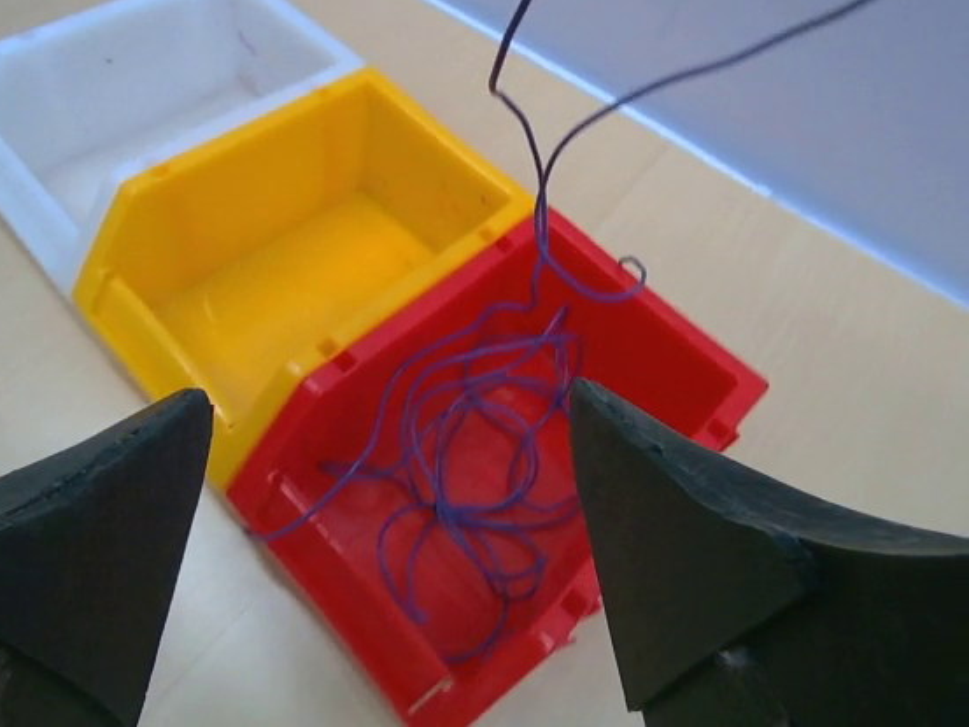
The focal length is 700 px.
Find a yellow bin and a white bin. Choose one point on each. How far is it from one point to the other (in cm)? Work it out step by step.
Yellow bin: pixel (246, 258), depth: about 37.0 cm
White bin: pixel (99, 95), depth: about 38.0 cm
Gap in the image plane: about 12.4 cm
Depth gap = 38.0 - 37.0 = 1.0 cm
Distance = sqrt(gap in the image plane^2 + depth gap^2) = sqrt(12.4^2 + 1.0^2) = 12.4 cm
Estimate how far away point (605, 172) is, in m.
0.445
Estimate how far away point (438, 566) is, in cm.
29.2
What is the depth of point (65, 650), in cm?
8.8
